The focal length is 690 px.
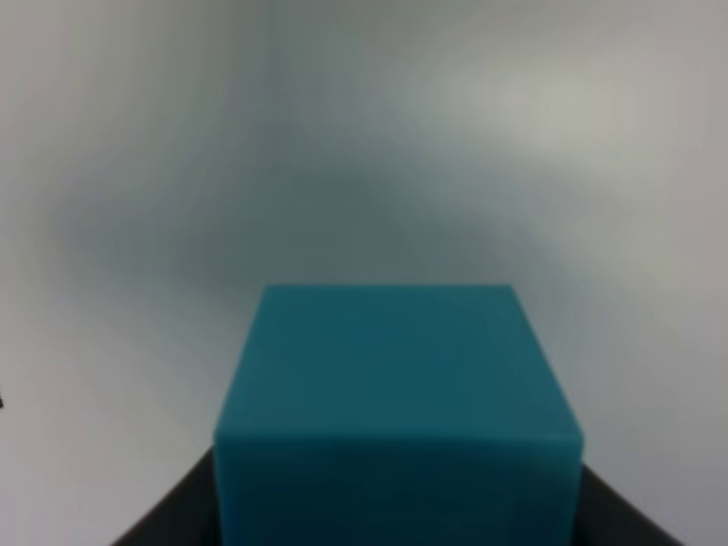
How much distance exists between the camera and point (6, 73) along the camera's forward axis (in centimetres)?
19.8

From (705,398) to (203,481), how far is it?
17.9 cm

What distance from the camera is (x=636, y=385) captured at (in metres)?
0.220

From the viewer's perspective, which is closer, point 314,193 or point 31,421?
point 314,193

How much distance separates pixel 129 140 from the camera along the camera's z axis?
203 mm

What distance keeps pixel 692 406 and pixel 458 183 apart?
0.104m

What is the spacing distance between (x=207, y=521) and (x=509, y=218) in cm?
14.1

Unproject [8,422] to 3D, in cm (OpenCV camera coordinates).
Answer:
(-12.3, 4.9, 23.7)

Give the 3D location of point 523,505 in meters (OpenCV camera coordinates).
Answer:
(0.020, 0.029, 0.089)

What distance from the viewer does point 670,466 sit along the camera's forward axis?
0.229 meters

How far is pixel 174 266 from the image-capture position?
0.215 meters

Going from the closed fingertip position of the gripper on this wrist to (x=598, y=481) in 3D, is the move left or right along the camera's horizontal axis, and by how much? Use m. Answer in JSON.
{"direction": "right", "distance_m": 0.029}

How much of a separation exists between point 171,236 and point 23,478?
0.353 ft

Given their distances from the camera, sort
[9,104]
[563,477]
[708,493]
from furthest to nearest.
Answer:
[708,493] > [9,104] > [563,477]

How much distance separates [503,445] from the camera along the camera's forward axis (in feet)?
0.286

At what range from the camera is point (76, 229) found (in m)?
0.213

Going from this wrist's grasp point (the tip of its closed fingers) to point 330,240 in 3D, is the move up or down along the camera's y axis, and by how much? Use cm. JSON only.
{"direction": "up", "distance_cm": 4.1}

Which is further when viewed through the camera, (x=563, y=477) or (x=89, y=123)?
(x=89, y=123)

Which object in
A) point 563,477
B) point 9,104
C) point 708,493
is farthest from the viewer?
point 708,493

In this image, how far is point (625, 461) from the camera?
230 mm

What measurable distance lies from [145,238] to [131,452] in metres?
0.077

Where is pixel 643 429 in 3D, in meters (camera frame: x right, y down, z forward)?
(0.088, 0.049, 0.225)

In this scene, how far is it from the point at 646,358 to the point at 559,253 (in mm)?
45

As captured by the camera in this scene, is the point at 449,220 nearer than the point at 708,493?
Yes

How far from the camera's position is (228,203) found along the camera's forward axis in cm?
20.8

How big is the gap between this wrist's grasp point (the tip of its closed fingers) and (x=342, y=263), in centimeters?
9.7

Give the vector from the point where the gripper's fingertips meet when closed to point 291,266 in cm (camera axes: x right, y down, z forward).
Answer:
(-2.8, -3.3, 9.0)
